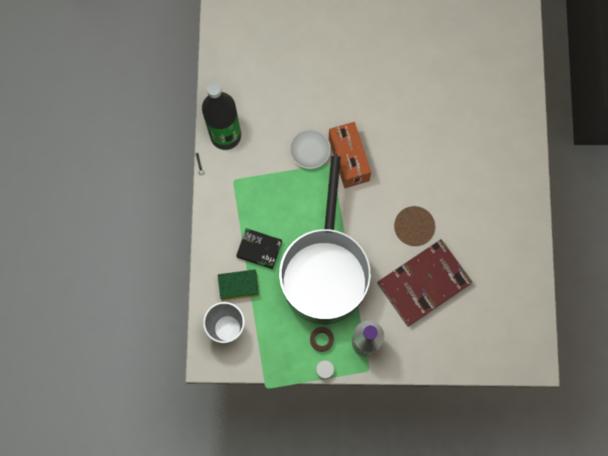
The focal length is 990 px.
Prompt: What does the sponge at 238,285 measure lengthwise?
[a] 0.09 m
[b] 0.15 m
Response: [a] 0.09 m

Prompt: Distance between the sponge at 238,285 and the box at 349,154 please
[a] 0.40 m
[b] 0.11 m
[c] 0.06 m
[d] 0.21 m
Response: [a] 0.40 m

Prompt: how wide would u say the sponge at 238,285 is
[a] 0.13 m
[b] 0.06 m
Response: [b] 0.06 m

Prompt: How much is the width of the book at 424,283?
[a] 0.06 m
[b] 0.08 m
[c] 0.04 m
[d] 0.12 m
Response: [d] 0.12 m

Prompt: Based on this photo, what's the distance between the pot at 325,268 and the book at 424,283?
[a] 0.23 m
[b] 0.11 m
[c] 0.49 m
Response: [a] 0.23 m

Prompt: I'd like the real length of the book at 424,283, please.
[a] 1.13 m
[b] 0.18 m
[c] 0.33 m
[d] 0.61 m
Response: [b] 0.18 m

